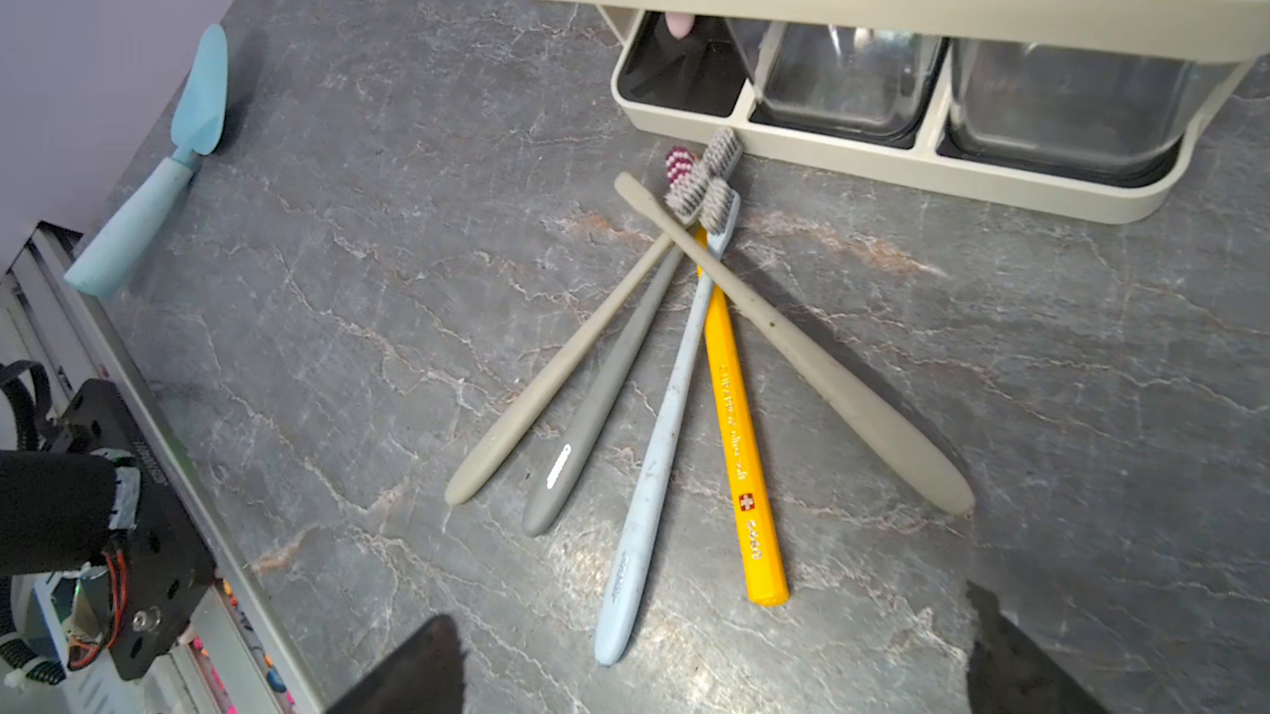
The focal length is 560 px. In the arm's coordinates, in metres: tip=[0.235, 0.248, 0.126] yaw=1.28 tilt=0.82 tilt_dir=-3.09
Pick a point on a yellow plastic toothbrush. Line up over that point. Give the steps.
Yellow plastic toothbrush: at (742, 458)
Where the gripper would land: (822, 584)
Gap right in the picture ≈ -0.026 m
Gap up in the picture ≈ 0.041 m
Picture right, in the arm's axes = (cos(yaw), sin(yaw)) = (cos(1.28), sin(1.28)) = (0.287, 0.958)
Picture up, in the arm's axes = (-sin(yaw), cos(yaw)) = (-0.958, 0.287)
Move = gap right × picture right + gap up × picture up = -0.026 × (0.287, 0.958) + 0.041 × (-0.958, 0.287) = (-0.047, -0.013) m
New position = tip + move = (0.235, 0.248) + (-0.047, -0.013) = (0.188, 0.235) m
Distance to move = √((-0.047)² + (-0.013)²) = 0.049 m
Lined up before the move (within 0.02 m)? 0.049 ≥ 0.02, so no
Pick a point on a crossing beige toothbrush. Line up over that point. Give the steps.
Crossing beige toothbrush: at (896, 441)
Where the gripper would land: (822, 584)
Gap right in the picture ≈ 0.030 m
Gap up in the picture ≈ 0.046 m
Picture right, in the arm's axes = (cos(yaw), sin(yaw)) = (cos(1.28), sin(1.28)) = (0.287, 0.958)
Picture up, in the arm's axes = (-sin(yaw), cos(yaw)) = (-0.958, 0.287)
Move = gap right × picture right + gap up × picture up = 0.030 × (0.287, 0.958) + 0.046 × (-0.958, 0.287) = (-0.035, 0.042) m
New position = tip + move = (0.235, 0.248) + (-0.035, 0.042) = (0.200, 0.290) m
Distance to move = √((-0.035)² + 0.042²) = 0.055 m
Lined up before the move (within 0.02 m)? 0.055 ≥ 0.02, so no
